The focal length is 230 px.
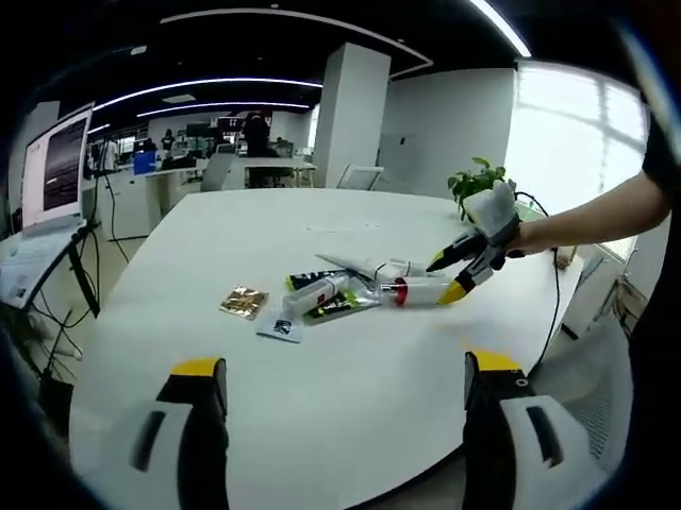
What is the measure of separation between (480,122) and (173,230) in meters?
3.086

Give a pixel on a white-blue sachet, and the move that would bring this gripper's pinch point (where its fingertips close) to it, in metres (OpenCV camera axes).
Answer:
(281, 326), offset (-0.087, 0.052, 0.171)

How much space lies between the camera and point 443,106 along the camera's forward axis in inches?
97.38

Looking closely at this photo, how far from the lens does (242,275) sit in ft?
1.286

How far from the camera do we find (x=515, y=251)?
277 millimetres

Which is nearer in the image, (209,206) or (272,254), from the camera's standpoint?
(272,254)

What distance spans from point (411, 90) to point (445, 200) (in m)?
2.693

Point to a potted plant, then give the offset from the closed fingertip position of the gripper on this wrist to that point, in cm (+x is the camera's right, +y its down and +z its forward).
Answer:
[478, 180], offset (62.3, -39.5, 74.9)

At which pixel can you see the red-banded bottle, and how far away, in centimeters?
(421, 289), 36.7 centimeters

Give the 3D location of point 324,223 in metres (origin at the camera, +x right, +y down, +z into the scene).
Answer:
(-0.067, -0.095, 0.700)

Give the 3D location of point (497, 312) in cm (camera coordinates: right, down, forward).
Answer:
(31.6, 12.2, 37.6)

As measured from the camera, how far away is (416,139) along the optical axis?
3.027m

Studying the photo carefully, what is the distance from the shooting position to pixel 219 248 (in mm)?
469

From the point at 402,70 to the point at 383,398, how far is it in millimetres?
4364

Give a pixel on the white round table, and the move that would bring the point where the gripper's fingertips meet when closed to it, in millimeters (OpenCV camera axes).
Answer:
[213,243], offset (-323, -75, 362)

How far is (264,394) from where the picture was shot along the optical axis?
0.198 m

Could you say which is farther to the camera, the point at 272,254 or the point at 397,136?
the point at 397,136

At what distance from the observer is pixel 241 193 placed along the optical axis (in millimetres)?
945

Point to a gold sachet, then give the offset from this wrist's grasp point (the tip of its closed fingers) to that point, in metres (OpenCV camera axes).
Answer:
(244, 303), offset (-0.158, 0.028, 0.201)

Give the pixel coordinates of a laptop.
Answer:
(53, 165)

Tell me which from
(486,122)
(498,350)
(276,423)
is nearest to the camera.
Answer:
(276,423)

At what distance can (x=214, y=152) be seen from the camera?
3.331 m

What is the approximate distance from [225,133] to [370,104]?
3.310 meters
